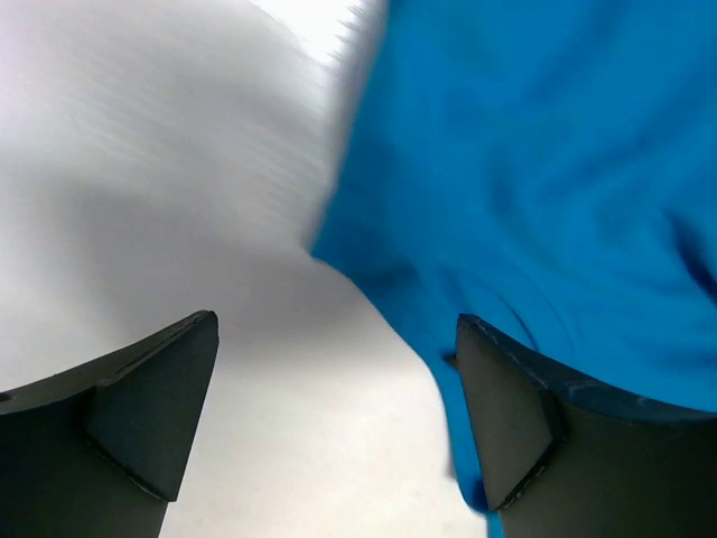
Kindly provide the distance between pixel (x=448, y=198) and pixel (x=463, y=187). (Unit: cm)
About 0.7 centimeters.

Kindly provide the distance between pixel (x=429, y=156) and pixel (x=635, y=138). (Unit: cm)
About 8.8 centimeters.

Kindly provide the distance between pixel (x=38, y=312) and pixel (x=78, y=464). (Unit: cm)
About 12.5 centimeters.

